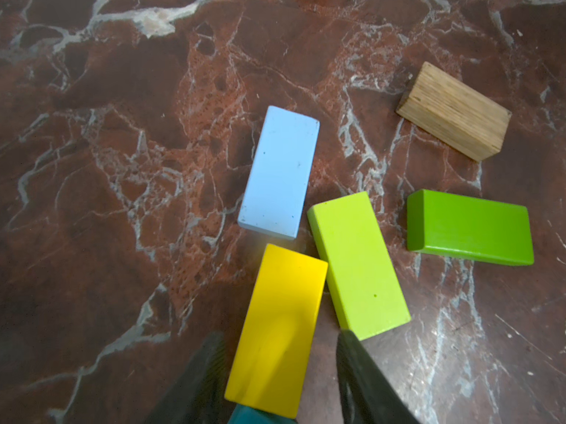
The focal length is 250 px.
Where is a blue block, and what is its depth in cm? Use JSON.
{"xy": [276, 189], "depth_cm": 12.1}
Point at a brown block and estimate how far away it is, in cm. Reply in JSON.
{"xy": [460, 115], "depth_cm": 14.4}
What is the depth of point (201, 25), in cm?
15.5
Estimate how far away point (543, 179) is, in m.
0.16
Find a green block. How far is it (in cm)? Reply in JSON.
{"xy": [460, 227], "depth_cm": 12.8}
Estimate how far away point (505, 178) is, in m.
0.15
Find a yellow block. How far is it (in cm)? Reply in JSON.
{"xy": [266, 380], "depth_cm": 10.4}
